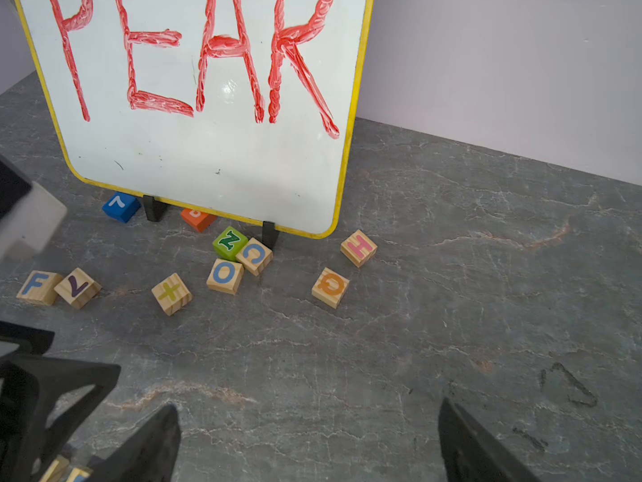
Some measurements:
What translation of the gripper, in its own frame, lands the fingertips on the whiteboard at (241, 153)?
Answer:
Left: 71 mm; up: 34 mm; forward: 261 mm.
If we only count the gripper's forward direction, how far is the plus-sign block at (173, 295) from the fingertips?
Answer:
~198 mm.
Say whether the arm needs to shift left or right to align with the plus-sign block at (173, 295).
Answer:
Left.
